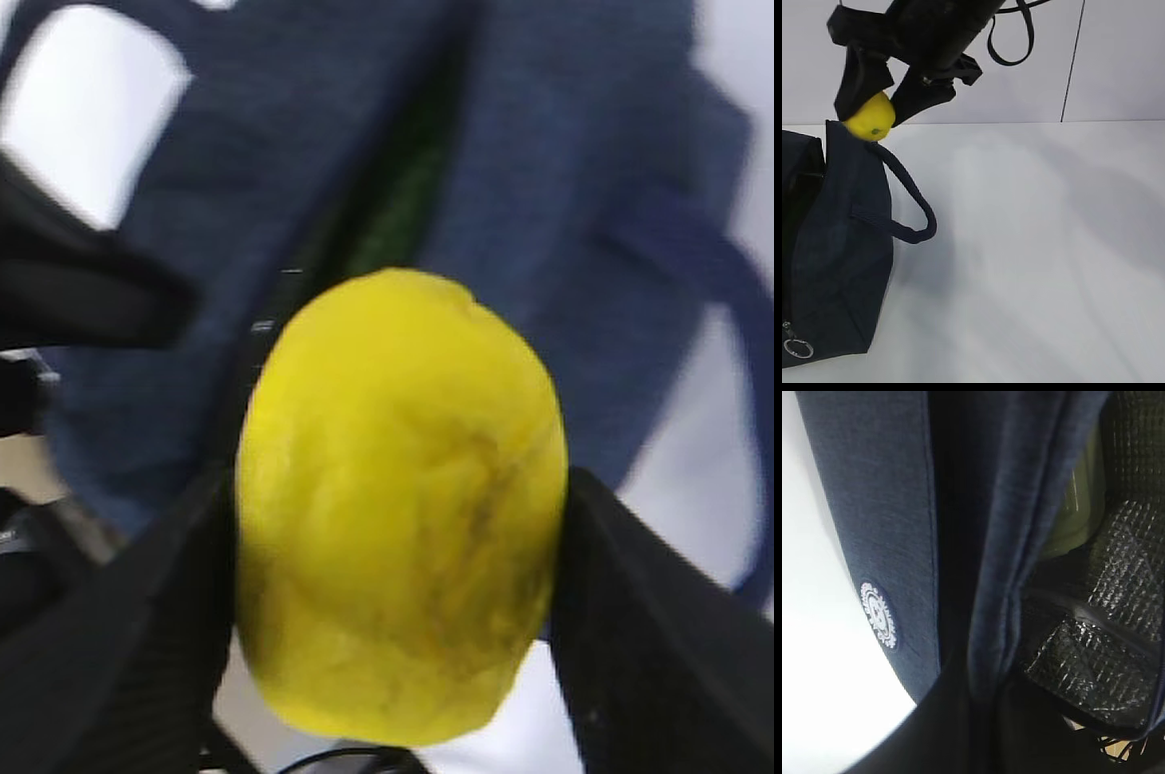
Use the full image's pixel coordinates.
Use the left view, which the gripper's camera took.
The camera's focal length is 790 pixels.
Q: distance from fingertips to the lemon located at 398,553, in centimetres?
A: That's about 2.2 cm.
